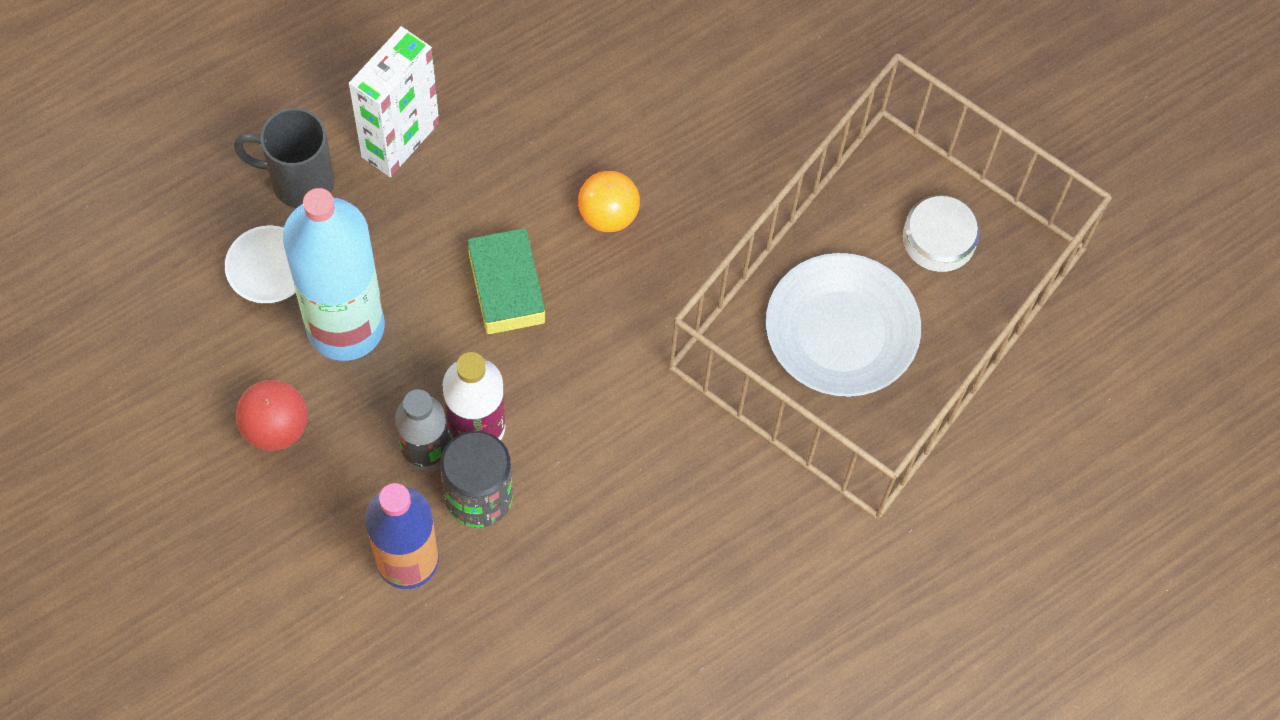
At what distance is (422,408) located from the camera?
2.38 metres

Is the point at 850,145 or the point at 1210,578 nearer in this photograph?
the point at 1210,578

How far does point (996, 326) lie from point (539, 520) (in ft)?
1.86

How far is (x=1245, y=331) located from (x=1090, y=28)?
0.42 m

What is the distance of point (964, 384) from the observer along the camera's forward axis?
94.78 inches

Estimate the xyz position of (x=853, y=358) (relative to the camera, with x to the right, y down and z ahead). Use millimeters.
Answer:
(240, -2, 2561)

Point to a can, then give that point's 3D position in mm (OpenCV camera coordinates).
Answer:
(941, 233), at (342, -144, 2590)

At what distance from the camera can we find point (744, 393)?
2460 mm

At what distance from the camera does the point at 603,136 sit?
2662 mm

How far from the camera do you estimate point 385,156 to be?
8.486ft

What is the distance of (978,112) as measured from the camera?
253.4 cm

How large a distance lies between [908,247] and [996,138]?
0.521ft

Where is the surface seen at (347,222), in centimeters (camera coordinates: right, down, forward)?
(-29.7, -13.9, 231.4)

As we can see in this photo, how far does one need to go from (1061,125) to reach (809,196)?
12.53 inches

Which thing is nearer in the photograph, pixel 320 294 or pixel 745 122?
pixel 320 294

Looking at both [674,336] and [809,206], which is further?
[809,206]

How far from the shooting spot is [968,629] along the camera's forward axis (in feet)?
8.04

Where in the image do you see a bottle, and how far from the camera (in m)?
(334, 276), 2.337 m

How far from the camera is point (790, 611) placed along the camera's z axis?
2.45 meters
